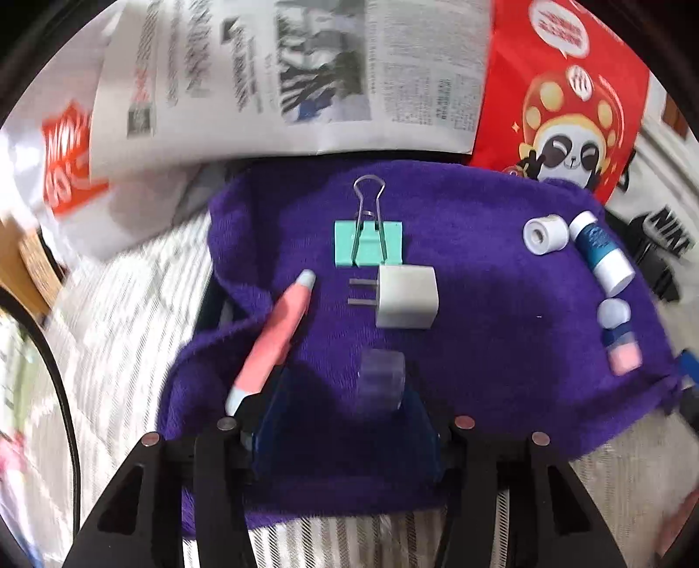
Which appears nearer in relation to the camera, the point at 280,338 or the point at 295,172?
the point at 280,338

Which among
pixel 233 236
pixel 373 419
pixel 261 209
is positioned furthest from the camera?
pixel 261 209

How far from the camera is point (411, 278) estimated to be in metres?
0.126

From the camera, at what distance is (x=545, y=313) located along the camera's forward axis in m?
0.143

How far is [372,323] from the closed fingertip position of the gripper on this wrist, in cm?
3.0

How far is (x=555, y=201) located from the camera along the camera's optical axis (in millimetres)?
182

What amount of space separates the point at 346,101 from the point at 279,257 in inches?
4.57

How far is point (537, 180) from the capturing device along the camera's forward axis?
18.9 cm

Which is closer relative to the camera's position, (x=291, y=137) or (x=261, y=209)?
(x=291, y=137)

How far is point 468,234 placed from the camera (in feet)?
0.593

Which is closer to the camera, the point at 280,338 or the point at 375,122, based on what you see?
the point at 280,338

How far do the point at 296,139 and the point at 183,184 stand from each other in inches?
4.40

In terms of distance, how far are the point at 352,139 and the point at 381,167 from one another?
0.034m

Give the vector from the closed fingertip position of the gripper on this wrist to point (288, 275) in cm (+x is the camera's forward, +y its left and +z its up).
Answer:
(2.8, 3.4, 5.2)

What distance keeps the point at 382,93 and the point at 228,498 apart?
221mm

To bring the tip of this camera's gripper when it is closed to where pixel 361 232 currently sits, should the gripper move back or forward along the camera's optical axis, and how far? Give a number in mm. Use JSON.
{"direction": "forward", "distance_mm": 26}

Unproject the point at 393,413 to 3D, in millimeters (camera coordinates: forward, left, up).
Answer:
(114, -22, -51)

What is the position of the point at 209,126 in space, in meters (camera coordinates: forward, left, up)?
(0.107, 0.072, 0.094)

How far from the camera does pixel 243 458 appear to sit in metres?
0.064

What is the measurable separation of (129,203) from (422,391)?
0.751 ft

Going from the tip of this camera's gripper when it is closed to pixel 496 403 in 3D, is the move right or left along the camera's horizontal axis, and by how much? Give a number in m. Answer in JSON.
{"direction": "right", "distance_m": 0.078}

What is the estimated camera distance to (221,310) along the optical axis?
4.63 inches

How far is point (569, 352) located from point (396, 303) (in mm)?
126

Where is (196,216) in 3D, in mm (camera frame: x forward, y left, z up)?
(210, 136, 79)

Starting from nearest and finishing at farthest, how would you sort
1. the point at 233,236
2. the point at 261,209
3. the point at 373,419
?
the point at 373,419 < the point at 233,236 < the point at 261,209

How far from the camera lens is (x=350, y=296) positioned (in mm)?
151

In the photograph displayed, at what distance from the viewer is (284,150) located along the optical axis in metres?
0.141
